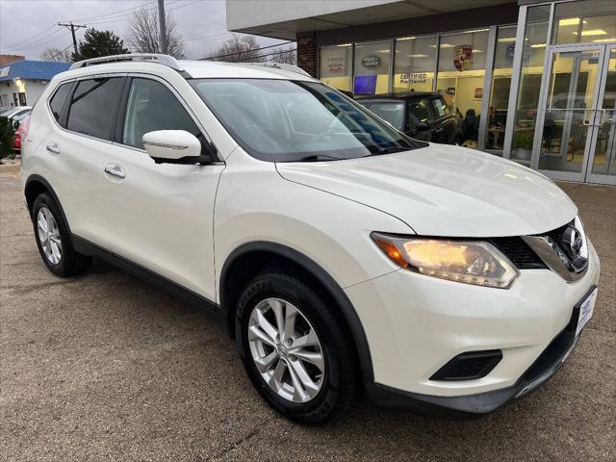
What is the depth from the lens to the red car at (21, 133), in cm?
449.2
